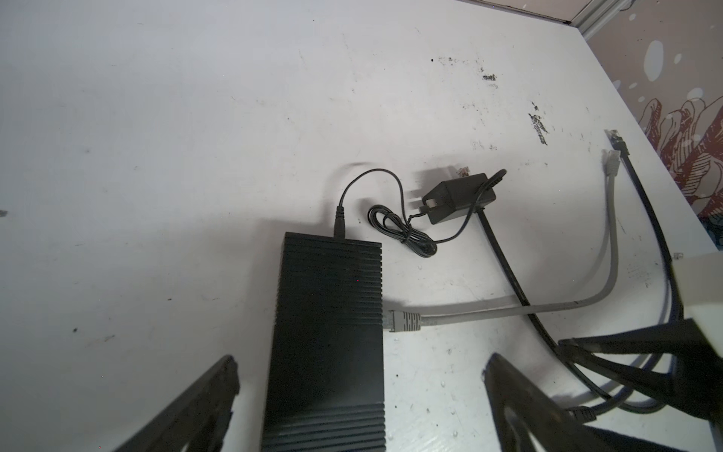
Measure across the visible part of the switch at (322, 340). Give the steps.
True span ≈ 6.4 cm
Edge pixels: (272, 340), (382, 340)
Span in the image = 382 - 272 = 110 px
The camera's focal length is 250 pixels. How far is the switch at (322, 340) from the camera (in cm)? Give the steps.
Depth = focal length * true span / span in the image = 250 * 6.4 / 110 = 14.5 cm
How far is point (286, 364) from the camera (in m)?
0.135
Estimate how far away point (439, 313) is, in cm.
20.3
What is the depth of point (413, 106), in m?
0.276
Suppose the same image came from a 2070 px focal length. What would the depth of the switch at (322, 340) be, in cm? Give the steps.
Depth = focal length * true span / span in the image = 2070 * 6.4 / 110 = 120.4 cm
